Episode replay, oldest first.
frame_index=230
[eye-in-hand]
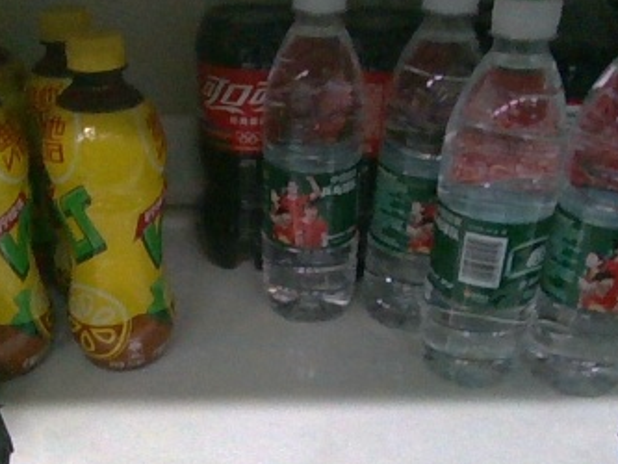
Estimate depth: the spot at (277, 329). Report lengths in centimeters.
About 50.2 cm.
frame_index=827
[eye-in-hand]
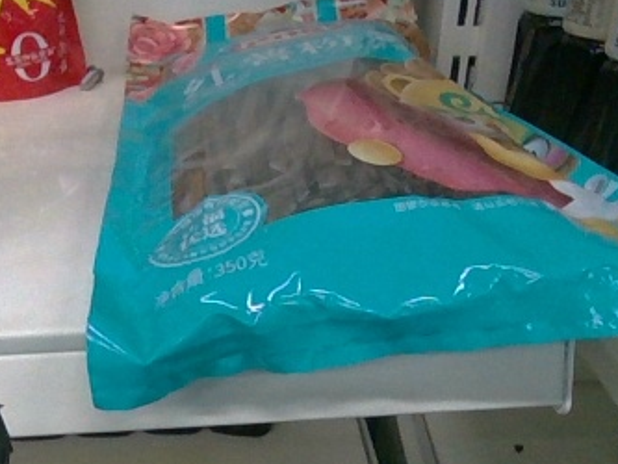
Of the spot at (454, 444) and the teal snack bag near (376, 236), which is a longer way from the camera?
The spot at (454, 444), I'd say.
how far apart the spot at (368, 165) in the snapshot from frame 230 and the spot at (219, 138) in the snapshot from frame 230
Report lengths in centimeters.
I'd say 10.4 cm.
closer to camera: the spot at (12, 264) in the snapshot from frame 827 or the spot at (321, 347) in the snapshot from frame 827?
The spot at (321, 347) in the snapshot from frame 827 is closest.
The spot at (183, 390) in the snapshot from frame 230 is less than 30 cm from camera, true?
No
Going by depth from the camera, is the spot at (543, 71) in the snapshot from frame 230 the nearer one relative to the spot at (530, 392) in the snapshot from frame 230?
Yes
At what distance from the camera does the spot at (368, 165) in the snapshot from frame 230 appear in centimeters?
Roughly 48.6 cm.
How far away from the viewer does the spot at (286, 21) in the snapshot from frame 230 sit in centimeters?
It's 48.4 cm away.
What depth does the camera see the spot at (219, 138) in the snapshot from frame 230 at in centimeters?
Its depth is about 51.0 cm.
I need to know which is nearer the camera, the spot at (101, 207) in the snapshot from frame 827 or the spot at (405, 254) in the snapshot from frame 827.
Pretty sure it's the spot at (405, 254) in the snapshot from frame 827.
